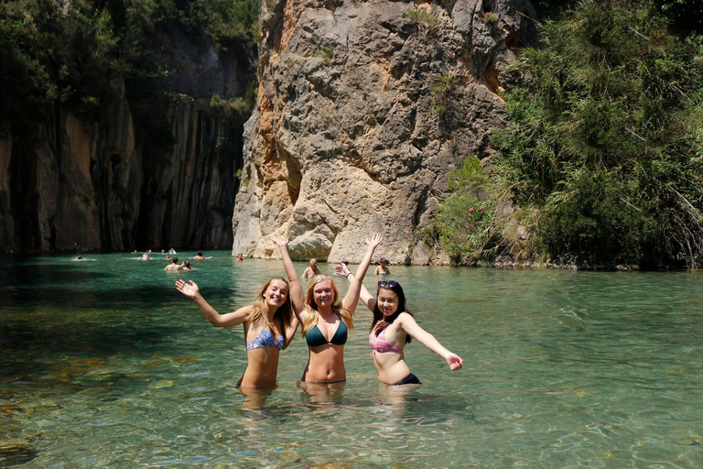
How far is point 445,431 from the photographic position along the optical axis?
15.9 feet

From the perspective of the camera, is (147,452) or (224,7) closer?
(147,452)

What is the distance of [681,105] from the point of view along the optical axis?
2194 centimetres

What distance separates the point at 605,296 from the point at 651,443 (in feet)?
29.2

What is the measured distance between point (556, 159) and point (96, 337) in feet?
60.2

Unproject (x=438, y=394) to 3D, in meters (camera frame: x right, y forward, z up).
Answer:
(0.77, 5.93, -1.41)

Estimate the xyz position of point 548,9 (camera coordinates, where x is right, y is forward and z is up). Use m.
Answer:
(9.05, 30.78, 10.31)

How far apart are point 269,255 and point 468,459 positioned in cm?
2836

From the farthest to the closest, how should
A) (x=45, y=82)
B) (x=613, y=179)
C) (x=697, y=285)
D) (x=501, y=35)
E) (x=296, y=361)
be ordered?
(x=45, y=82) > (x=501, y=35) > (x=613, y=179) > (x=697, y=285) > (x=296, y=361)

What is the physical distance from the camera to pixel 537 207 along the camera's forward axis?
23.3 metres

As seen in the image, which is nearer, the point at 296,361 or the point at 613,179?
the point at 296,361

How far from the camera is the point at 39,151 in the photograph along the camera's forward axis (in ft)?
122

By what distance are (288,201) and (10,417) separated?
27616 mm

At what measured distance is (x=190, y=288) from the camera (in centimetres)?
525

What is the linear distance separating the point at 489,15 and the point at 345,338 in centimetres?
2506

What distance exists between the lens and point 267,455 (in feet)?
14.3

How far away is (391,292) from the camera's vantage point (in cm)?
571

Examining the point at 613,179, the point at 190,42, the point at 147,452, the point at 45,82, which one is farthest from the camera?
the point at 190,42

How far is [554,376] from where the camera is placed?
21.2 feet

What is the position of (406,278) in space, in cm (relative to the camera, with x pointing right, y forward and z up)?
(157, 1903, -123)

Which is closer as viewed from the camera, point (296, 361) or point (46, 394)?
point (46, 394)

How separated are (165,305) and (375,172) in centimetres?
1698

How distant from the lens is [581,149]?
71.1 feet
